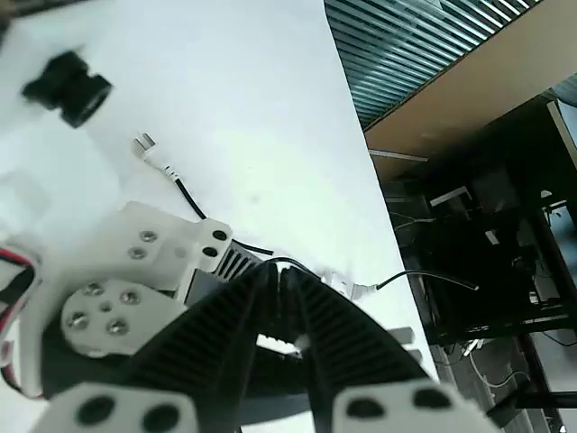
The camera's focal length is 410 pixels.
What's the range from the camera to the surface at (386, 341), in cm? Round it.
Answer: Approximately 9 cm.
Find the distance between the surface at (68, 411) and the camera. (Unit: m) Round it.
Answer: Approximately 0.07 m.
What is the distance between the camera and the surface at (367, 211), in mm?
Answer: Approximately 609 mm.
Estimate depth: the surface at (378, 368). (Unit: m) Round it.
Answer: Approximately 0.09 m.
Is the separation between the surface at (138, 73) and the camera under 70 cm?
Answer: Yes.
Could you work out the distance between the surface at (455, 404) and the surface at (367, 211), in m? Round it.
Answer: Approximately 0.54 m.
